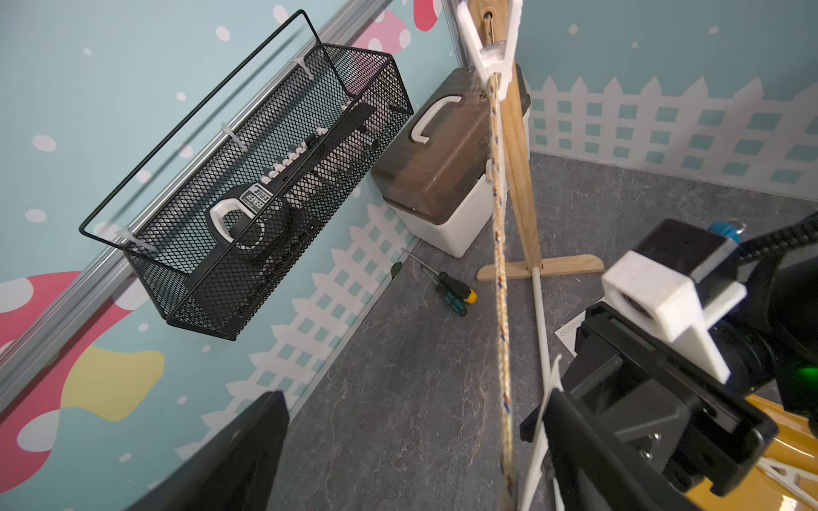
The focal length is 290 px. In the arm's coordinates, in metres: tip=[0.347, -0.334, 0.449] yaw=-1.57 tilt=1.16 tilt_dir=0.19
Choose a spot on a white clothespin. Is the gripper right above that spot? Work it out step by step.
White clothespin: pixel (492, 57)
Spot straight below the gripper: (533, 462)
Gap right in the image ≈ 0.058 m (as if seen from straight overhead; perspective puts the point's pixel left of the landing spot)
Gap up in the image ≈ 0.166 m
Image right, in the arm's axes = (cos(yaw), sin(yaw)) = (cos(-1.57), sin(-1.57)) = (0.001, -1.000)
Image up, in the arm's axes = (-sin(yaw), cos(yaw)) = (1.000, 0.001)
Move = gap right × image right + gap up × image up = 0.058 × (0.001, -1.000) + 0.166 × (1.000, 0.001) = (0.166, -0.058) m
Goal = tip + move = (0.347, -0.334) + (0.166, -0.058) = (0.513, -0.392) m
Length of the move = √(0.166² + (-0.058)²) = 0.176 m
Lined up (within 0.02 m)? 0.176 ≥ 0.02, so no
